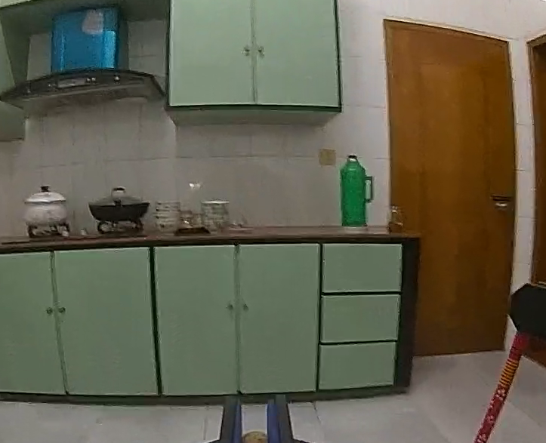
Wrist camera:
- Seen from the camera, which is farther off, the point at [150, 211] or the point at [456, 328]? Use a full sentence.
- Of the point at [150, 211] and the point at [456, 328], the more remote from the camera is the point at [456, 328].
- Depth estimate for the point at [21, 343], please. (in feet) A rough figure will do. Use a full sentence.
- The distance between the lens and the point at [21, 343] is 6 feet.
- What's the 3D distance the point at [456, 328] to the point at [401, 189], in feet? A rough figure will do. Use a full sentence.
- distance from the point at [456, 328] to the point at [401, 189] is roughly 3 feet
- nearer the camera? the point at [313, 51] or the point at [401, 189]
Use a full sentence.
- Of the point at [313, 51] and the point at [401, 189], the camera is closer to the point at [313, 51].
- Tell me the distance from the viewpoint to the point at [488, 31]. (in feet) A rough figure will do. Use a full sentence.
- Along the camera's viewing axis, the point at [488, 31] is 9 feet out.
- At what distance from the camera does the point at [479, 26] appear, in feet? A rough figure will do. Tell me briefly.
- The camera depth at the point at [479, 26] is 9 feet.
